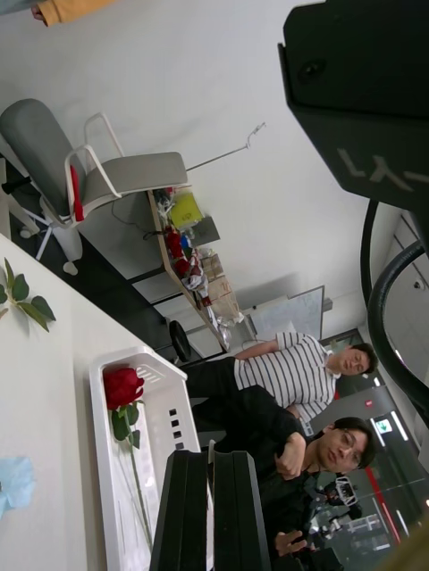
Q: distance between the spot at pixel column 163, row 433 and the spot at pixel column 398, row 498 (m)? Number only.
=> 5.37
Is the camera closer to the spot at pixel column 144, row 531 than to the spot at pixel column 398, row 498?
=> yes
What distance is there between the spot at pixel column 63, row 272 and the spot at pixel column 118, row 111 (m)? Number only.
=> 1.04
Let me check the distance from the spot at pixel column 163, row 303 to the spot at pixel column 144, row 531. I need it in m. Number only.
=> 3.32
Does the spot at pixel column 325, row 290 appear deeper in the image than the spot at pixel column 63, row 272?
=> yes
